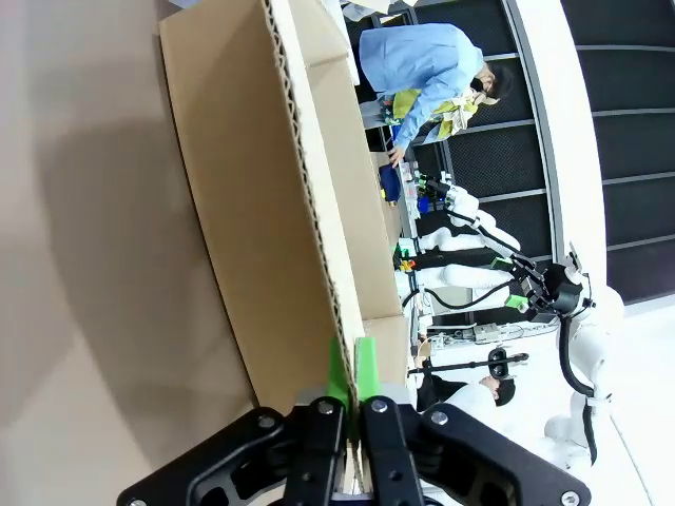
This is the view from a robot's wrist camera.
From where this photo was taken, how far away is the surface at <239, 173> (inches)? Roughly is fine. Looks like 9 inches.
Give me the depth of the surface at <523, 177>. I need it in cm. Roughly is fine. It's roughly 420 centimetres from the lens.
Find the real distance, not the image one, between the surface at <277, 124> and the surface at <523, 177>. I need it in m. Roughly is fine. About 4.69 metres apart.
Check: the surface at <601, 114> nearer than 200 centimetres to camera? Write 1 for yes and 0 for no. 0
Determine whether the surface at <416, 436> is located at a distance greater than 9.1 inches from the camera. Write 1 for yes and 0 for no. 0
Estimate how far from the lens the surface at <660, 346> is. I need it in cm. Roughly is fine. Depth: 347 centimetres.
